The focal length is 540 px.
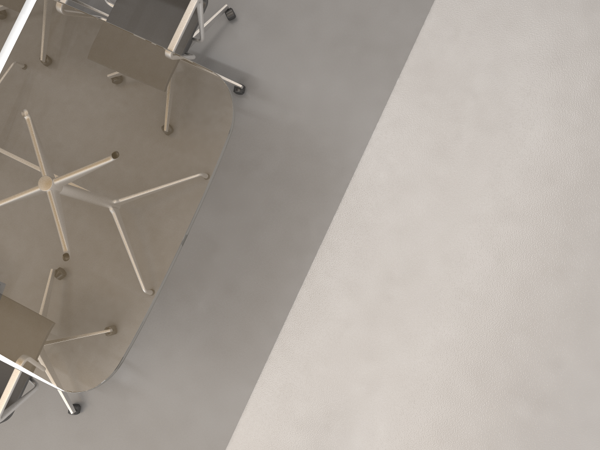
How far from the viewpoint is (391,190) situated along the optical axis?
2622mm

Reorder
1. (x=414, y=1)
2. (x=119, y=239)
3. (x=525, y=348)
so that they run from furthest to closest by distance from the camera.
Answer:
(x=414, y=1) > (x=525, y=348) > (x=119, y=239)

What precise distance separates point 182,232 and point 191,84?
56 centimetres

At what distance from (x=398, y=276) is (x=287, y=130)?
0.91m

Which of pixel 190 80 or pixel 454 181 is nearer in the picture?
pixel 190 80

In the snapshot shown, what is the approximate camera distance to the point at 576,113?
2.54 meters

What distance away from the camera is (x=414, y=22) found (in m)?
2.69

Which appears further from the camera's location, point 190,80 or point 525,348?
point 525,348

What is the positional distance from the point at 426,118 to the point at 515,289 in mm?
907

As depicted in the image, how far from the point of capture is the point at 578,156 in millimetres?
2515

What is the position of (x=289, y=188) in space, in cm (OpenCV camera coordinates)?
(-5, -18, 269)

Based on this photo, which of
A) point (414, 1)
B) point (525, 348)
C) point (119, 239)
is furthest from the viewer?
point (414, 1)

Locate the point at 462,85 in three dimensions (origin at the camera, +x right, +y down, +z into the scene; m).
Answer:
(0.79, -0.67, 2.63)

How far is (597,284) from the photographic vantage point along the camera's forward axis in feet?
8.01

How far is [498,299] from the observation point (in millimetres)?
2493

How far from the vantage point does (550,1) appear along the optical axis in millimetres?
2613

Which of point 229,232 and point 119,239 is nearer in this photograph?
point 119,239

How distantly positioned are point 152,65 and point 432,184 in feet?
4.50

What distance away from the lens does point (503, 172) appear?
2.55 metres

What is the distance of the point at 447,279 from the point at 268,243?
2.86 feet

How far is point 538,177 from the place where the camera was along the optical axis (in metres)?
2.53

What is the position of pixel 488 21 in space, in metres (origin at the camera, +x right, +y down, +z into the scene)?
(0.92, -0.99, 2.65)

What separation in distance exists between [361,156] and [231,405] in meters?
1.36
